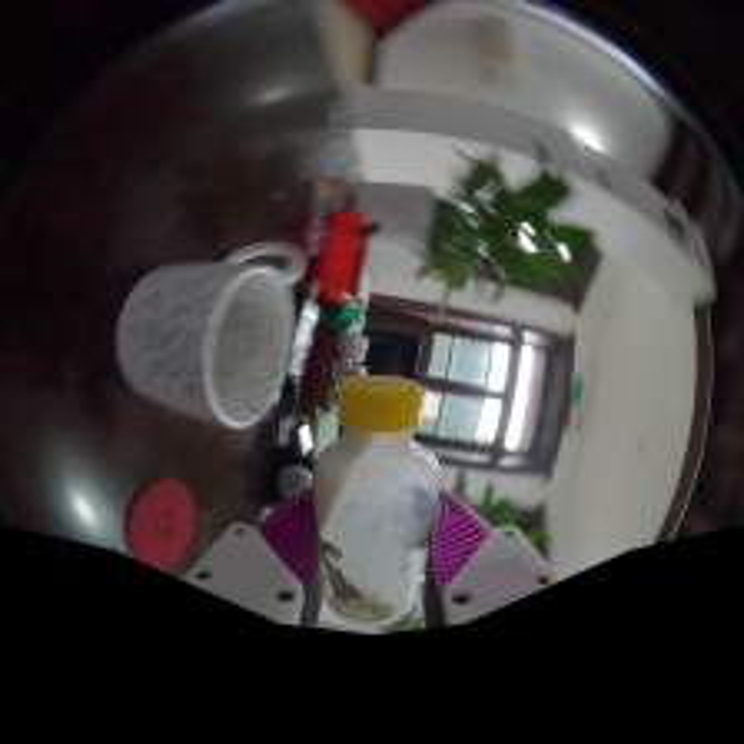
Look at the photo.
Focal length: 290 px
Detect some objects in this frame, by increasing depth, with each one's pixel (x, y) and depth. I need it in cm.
white speckled mug: [204, 340]; 10.3 cm
red round lid: [161, 519]; 15.2 cm
green potted plant: [493, 234]; 46.0 cm
window: [496, 393]; 350.9 cm

